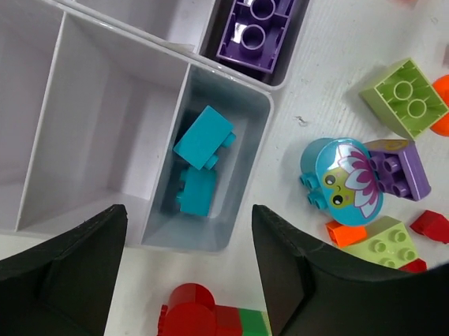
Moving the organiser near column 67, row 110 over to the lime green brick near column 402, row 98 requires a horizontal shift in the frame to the right.
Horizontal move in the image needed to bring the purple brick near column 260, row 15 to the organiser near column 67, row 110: left.
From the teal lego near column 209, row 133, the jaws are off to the left as seen in the photo.
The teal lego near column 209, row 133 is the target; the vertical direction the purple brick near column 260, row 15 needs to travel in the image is down.
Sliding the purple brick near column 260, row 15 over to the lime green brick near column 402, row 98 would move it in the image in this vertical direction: down.
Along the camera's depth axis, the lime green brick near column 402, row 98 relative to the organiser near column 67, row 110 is farther.
